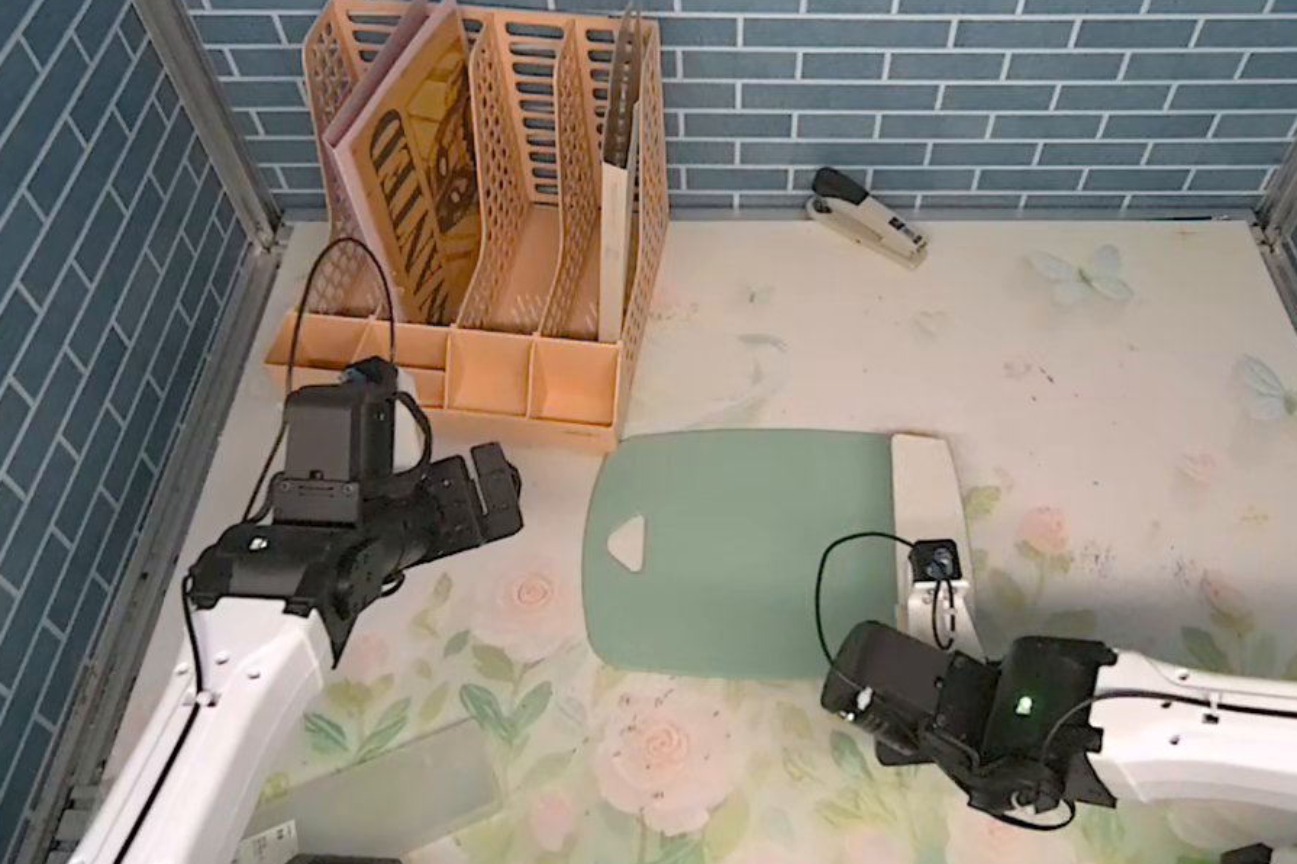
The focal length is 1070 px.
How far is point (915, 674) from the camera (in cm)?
61.9
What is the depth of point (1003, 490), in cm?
101.2
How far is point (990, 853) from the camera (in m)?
0.811
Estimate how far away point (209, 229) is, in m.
1.168
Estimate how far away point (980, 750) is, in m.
0.604
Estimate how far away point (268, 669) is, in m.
0.511
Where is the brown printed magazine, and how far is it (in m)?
(405, 147), 0.954 m
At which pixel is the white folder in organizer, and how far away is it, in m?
(613, 174), 0.852 m
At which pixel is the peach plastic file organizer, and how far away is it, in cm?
(522, 350), 99.8 cm
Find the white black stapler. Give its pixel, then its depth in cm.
(836, 200), 119.7 cm
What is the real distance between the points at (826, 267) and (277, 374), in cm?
57.6
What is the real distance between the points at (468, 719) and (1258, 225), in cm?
102.4
